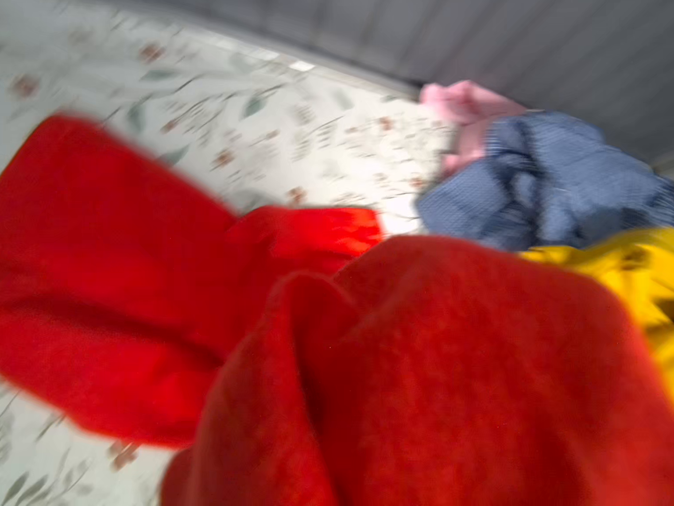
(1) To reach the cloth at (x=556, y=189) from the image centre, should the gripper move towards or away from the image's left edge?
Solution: away from
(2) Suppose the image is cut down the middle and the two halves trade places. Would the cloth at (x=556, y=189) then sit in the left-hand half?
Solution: yes
